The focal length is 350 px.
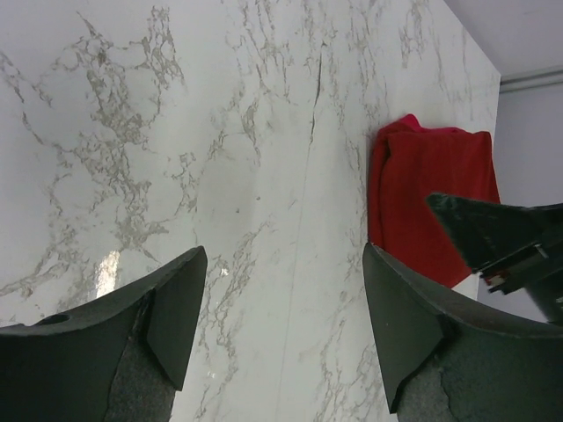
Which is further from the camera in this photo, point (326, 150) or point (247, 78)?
point (326, 150)

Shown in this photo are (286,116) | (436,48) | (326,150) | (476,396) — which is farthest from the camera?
(436,48)

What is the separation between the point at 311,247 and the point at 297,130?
112 millimetres

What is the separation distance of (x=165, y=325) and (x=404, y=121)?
39.3 centimetres

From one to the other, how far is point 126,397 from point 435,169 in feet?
1.37

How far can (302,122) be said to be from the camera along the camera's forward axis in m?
0.32

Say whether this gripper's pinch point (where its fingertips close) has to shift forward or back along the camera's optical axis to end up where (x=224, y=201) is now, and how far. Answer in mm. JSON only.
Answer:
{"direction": "forward", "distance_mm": 116}

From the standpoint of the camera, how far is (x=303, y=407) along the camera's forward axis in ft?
1.13

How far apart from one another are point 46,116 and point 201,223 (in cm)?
11.4

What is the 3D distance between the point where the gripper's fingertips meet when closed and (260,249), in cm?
14.6

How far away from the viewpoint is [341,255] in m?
0.37

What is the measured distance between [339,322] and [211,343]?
16.0 cm

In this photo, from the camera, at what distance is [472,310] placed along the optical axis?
7.9 centimetres

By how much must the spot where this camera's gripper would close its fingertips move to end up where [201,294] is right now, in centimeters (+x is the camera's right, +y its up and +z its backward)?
(-3.4, -1.5, 0.8)

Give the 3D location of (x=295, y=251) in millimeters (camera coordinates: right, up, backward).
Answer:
(8, -36, -321)

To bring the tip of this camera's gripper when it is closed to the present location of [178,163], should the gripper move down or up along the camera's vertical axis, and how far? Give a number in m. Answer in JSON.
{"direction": "up", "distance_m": 0.052}

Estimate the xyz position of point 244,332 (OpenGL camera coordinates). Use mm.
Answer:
(-35, -100, -286)

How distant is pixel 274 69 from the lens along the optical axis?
0.949 feet

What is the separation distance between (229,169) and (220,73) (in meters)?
0.07

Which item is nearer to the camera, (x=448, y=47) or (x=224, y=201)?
(x=224, y=201)

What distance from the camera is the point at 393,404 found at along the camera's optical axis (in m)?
0.11

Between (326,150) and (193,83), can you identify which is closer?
(193,83)

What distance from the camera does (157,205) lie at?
0.754 ft

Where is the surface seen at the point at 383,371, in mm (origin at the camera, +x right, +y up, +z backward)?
(34, -55, -118)

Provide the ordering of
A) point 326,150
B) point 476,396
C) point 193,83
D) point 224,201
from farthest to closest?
point 326,150 → point 224,201 → point 193,83 → point 476,396

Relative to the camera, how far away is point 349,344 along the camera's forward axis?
1.279 feet

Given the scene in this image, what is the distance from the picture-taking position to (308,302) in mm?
338
